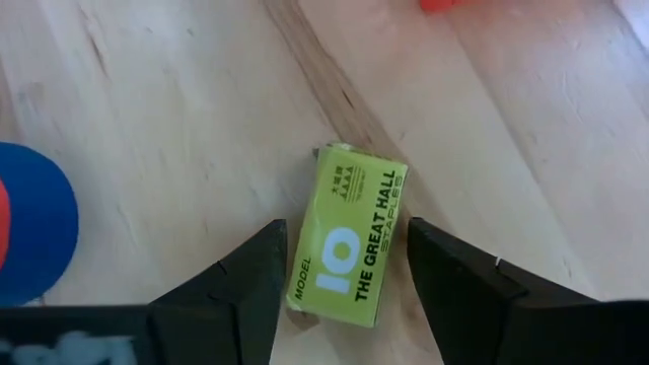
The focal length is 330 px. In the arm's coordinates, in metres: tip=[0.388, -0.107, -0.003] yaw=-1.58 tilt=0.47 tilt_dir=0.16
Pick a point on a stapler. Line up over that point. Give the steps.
Stapler: at (350, 238)
Spot straight below the gripper: (354, 237)
Gap right in the image: about -0.001 m
Gap up in the image: about 0.000 m
Image right, in the arm's axes = (cos(yaw), sin(yaw)) = (cos(-1.58), sin(-1.58)) = (-0.009, -1.000)
Image up, in the arm's axes = (-sin(yaw), cos(yaw)) = (1.000, -0.009)
Move = gap right * image right + gap up * image up = -0.001 * (-0.009, -1.000) + 0.000 * (1.000, -0.009) = (0.000, 0.001) m
Goal = tip + move = (0.388, -0.107) + (0.000, 0.001) = (0.388, -0.106) m
Length of the move = sqrt(0.000^2 + 0.001^2) = 0.001 m
Lined up to begin with (within 0.02 m)? 0.001 < 0.02, so yes
